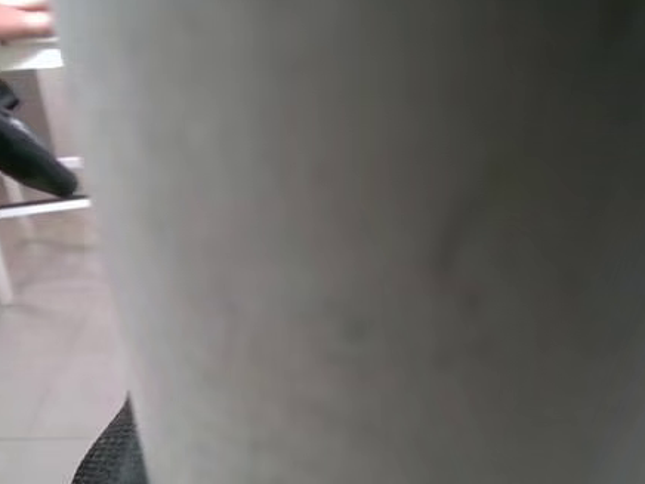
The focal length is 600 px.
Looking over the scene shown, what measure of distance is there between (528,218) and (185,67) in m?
0.03

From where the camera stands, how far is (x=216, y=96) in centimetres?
4.4

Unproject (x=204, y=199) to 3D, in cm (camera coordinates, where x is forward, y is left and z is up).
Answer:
(4.7, 0.9, 0.3)

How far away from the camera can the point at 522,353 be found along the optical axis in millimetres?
48

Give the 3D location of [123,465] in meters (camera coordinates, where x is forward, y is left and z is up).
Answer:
(0.066, 0.023, -0.025)

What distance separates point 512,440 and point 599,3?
0.03 m

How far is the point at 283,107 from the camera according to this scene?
0.04m

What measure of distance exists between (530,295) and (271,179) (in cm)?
2.2

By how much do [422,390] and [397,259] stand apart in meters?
0.01

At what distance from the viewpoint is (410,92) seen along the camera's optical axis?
0.04 meters

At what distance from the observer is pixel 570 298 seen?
47mm

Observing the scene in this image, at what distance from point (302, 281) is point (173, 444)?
0.03 meters

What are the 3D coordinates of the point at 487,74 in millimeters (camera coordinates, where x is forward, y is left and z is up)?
(41, -11, 11)

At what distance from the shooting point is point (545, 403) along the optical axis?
0.05 metres

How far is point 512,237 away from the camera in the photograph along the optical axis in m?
0.04

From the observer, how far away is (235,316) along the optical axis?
50 mm

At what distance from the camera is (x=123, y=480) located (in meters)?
0.07

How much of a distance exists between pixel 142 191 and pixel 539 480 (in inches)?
1.70
